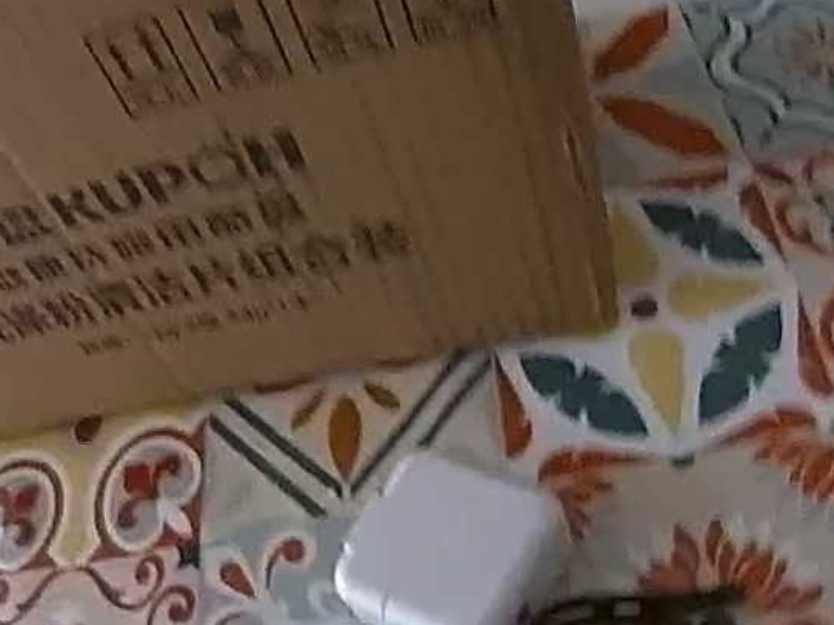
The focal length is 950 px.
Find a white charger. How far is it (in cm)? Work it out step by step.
Location: (448, 556)
Endpoints: (362, 513), (538, 601)
Span in the image = √((538 - 362)² + (601 - 513)²) = 197 px
True span ≈ 4.7 cm
Depth = focal length · true span / span in the image = 950 · 4.7 / 197 = 22.7 cm
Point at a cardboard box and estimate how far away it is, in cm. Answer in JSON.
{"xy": [200, 83], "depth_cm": 18.2}
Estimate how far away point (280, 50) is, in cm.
17.8
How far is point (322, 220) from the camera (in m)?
0.221
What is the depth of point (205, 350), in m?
0.263
